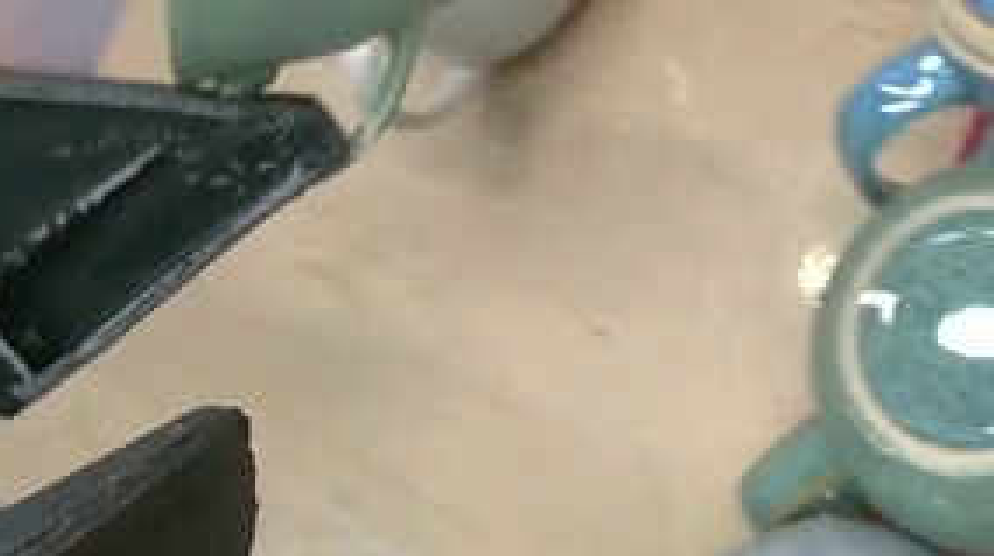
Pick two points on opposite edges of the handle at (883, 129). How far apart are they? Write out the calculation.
True size ≈ 4.1 cm
Edges: (848, 169), (948, 56)
Apparent size = √((948 - 848)² + (169 - 56)²) = 151 px
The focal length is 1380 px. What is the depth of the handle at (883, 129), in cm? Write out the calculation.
Depth = focal length × true size / apparent size = 1380 × 4.1 / 151 = 37.5 cm
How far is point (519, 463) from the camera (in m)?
0.505
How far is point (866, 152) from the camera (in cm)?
37.0
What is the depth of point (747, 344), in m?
0.471
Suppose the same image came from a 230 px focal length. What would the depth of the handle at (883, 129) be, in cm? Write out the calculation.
Depth = focal length × true size / apparent size = 230 × 4.1 / 151 = 6.2 cm
